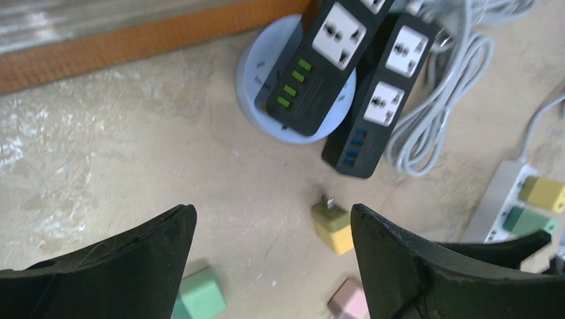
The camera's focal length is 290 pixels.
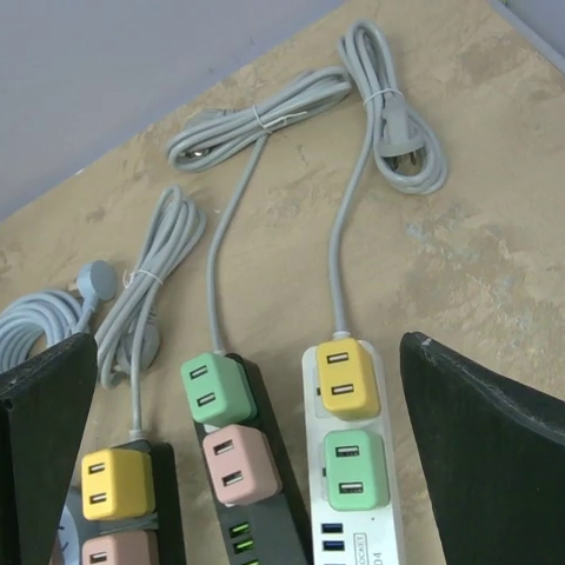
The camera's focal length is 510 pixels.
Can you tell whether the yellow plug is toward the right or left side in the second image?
left
